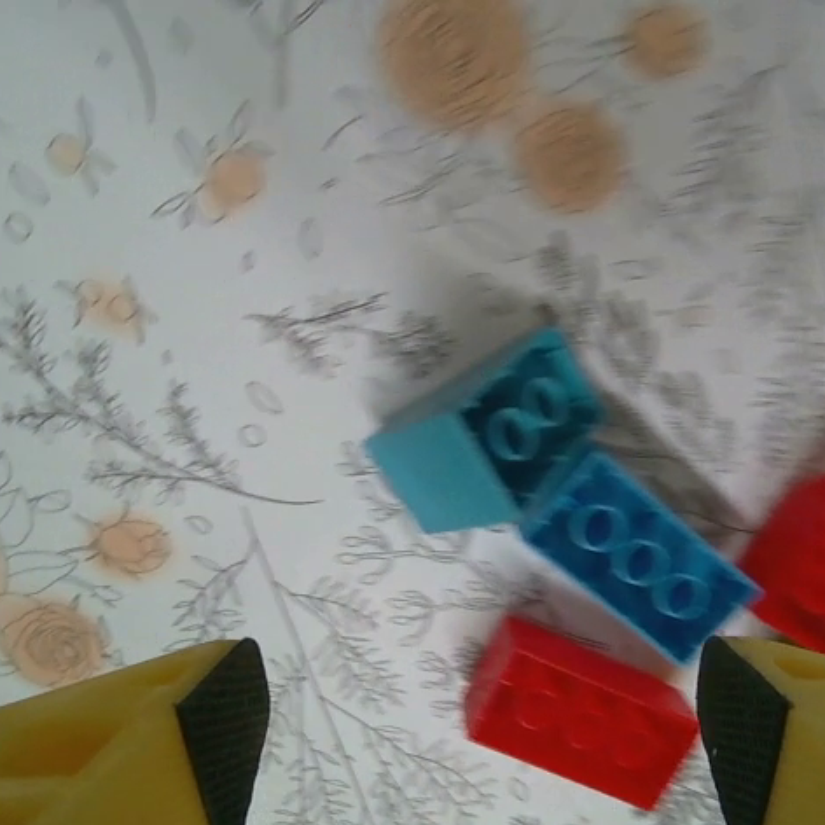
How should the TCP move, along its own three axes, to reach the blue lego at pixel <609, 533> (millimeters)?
36 millimeters to the right, then 36 millimeters down, then 82 millimeters forward
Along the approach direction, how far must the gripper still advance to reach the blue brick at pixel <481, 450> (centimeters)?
7.7 centimeters
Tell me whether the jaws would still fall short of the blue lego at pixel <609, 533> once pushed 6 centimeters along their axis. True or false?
true
